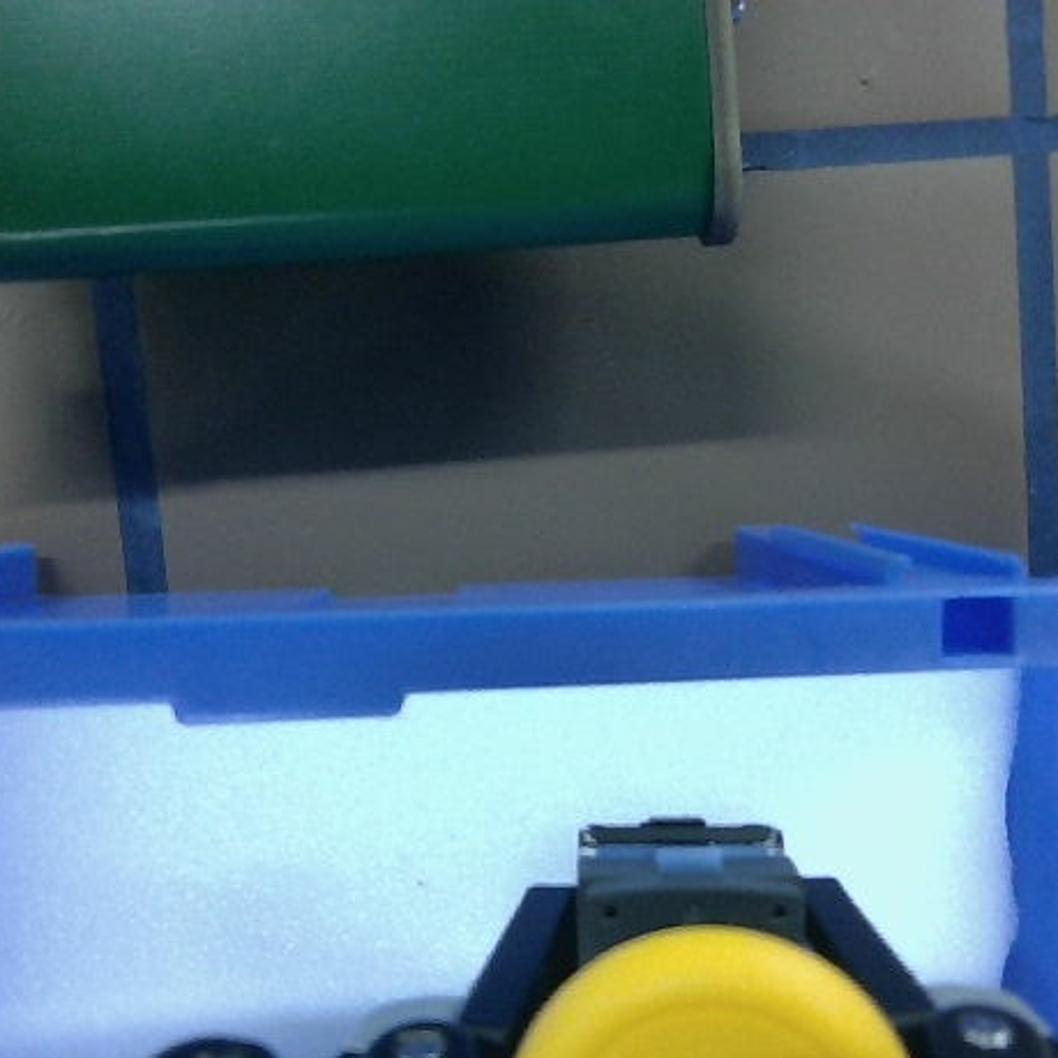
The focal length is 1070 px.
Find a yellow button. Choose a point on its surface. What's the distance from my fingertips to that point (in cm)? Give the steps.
Where the fingertips would meet: at (679, 941), depth ≈ 16.0 cm
Yellow button: at (694, 1015), depth ≈ 10.8 cm
Forward = object depth - fingertip depth = 10.8 - 16.0 = -5.2 cm
Right of the fingertips ≈ -0.2 cm
Down from the fingertips ≈ -1.2 cm
Straight-line distance = √(forward² + right² + down²) = √((-5.2)² + (-0.2)² + (-1.2)²) = 5.3 cm
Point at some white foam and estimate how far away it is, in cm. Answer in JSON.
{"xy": [157, 881], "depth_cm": 26.0}
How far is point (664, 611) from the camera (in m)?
0.14
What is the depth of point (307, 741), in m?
0.26
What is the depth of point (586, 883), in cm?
14.3
